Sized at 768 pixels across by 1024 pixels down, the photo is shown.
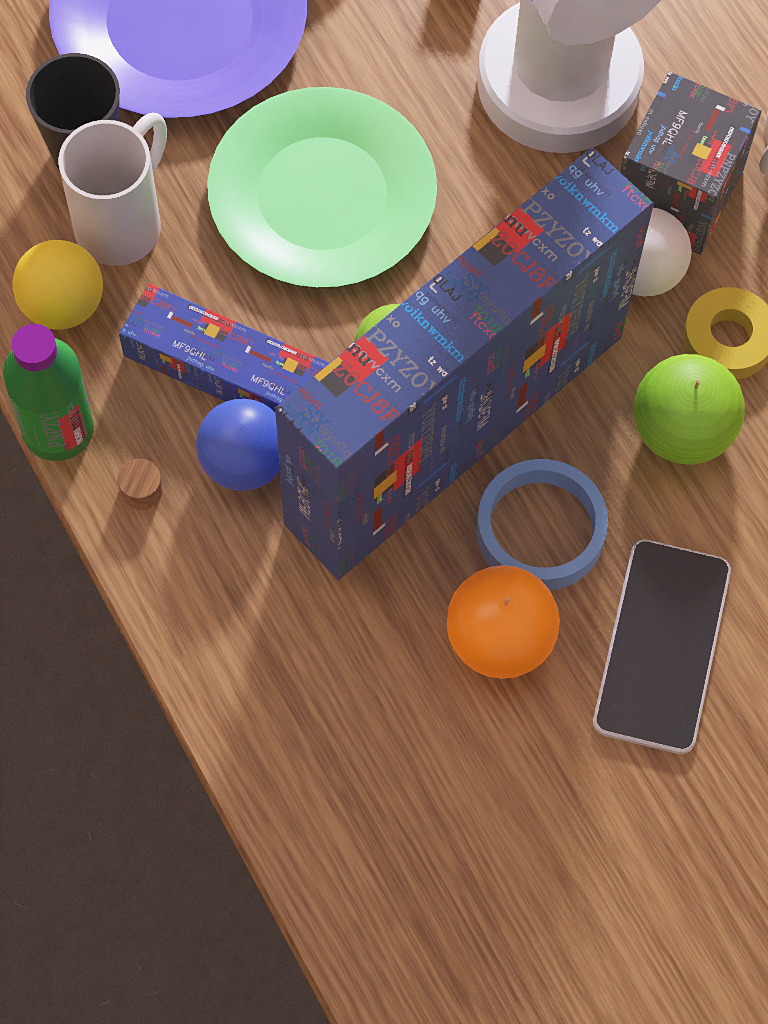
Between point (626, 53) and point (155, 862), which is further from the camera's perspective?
point (155, 862)

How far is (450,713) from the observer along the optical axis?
162.6 centimetres

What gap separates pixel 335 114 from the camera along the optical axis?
1797mm

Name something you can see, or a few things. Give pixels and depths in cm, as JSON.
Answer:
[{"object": "box", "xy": [691, 153], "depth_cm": 169.9}]

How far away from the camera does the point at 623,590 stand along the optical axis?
1.65 meters

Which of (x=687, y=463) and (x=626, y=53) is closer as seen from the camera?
(x=687, y=463)

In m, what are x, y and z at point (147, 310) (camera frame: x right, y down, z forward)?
(-0.175, -0.149, 1.699)

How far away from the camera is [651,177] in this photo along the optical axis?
1703mm

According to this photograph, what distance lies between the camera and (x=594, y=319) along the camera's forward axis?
5.411 feet

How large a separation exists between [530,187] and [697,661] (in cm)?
40.5

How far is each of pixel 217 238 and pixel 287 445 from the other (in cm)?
29.9

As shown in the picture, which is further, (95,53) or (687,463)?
(95,53)

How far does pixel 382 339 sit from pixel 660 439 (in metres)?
0.26

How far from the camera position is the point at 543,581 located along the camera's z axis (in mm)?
1643

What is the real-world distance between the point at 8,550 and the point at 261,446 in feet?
2.65

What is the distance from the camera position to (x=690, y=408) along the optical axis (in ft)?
5.38

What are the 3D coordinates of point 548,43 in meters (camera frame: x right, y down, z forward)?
(0.122, -0.348, 1.710)

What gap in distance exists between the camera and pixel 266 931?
2.23 m
